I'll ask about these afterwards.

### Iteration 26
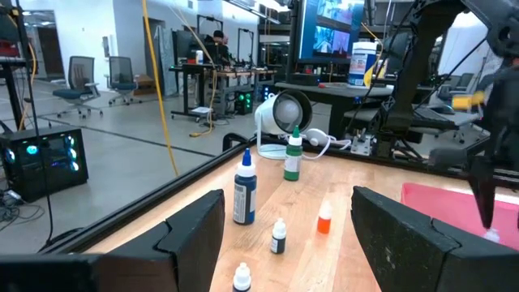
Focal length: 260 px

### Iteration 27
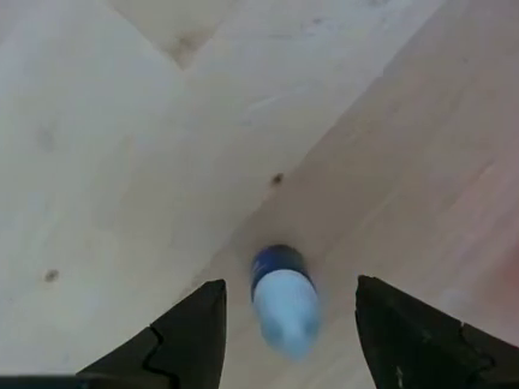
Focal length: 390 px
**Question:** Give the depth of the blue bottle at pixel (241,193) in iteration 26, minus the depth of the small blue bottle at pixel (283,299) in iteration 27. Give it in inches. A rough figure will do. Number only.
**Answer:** 11

